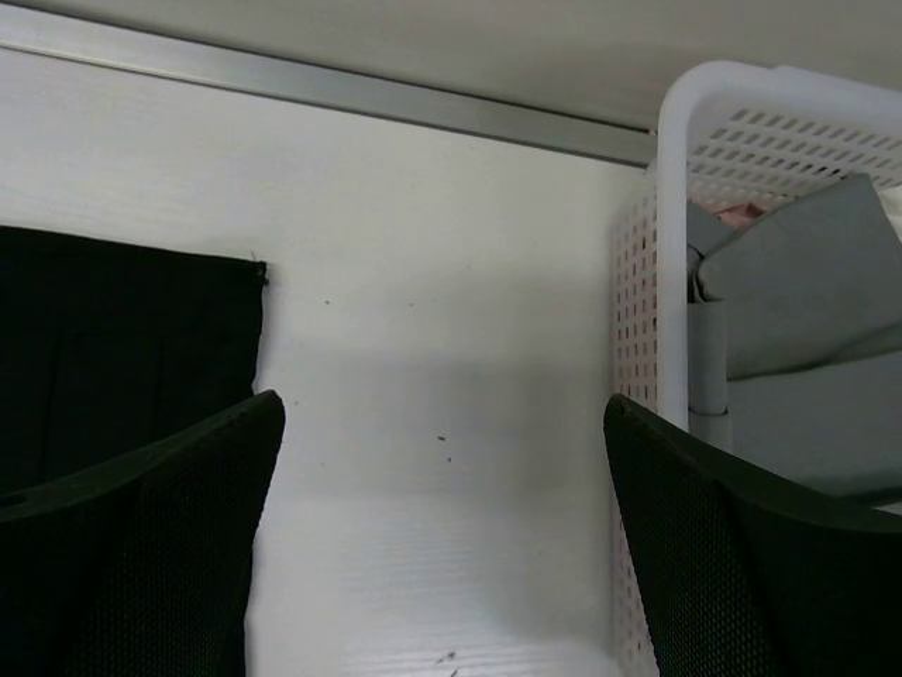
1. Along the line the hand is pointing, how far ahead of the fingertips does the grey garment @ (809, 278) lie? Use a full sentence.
In the pointing direction, the distance still to close between the jaws and the grey garment @ (809, 278) is 0.129 meters.
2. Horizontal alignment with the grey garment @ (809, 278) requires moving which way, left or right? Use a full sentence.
The grey garment @ (809, 278) lies to the gripper's right.
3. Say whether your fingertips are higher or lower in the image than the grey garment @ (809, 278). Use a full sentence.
In the image, the fingertips appear lower than the grey garment @ (809, 278).
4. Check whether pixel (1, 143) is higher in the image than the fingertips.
Yes.
